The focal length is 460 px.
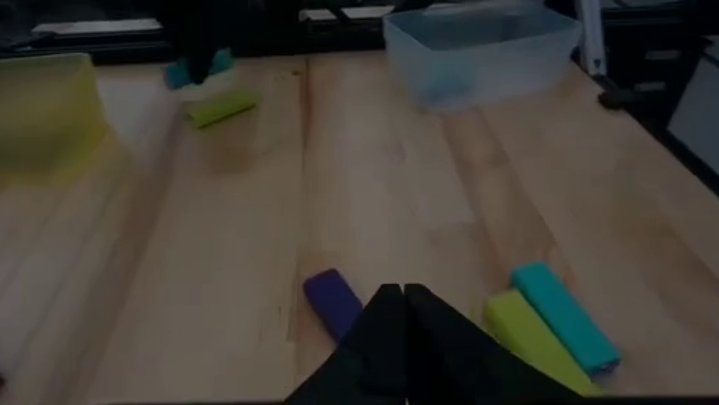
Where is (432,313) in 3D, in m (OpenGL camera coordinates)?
(0.014, -0.021, -0.086)

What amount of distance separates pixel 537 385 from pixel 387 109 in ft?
1.48

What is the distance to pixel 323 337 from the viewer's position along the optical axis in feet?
0.90

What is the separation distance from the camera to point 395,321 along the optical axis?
0.08 metres

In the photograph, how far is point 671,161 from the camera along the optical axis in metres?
0.40

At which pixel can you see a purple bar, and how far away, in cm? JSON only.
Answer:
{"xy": [331, 303], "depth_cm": 27.7}

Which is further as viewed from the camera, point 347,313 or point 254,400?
point 347,313

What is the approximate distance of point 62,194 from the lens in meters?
0.39

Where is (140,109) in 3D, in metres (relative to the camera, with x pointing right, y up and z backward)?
(-0.238, 0.101, -0.509)

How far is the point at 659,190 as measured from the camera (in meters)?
0.37

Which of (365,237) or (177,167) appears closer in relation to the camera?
(365,237)

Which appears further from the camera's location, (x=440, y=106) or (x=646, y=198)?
(x=440, y=106)

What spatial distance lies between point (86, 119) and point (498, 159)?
37.8 centimetres

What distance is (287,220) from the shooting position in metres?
0.36

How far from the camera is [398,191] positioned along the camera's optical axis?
381 millimetres

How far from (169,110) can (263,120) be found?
0.11 m

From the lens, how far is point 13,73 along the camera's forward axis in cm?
46.0

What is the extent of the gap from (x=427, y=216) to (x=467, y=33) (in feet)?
1.06
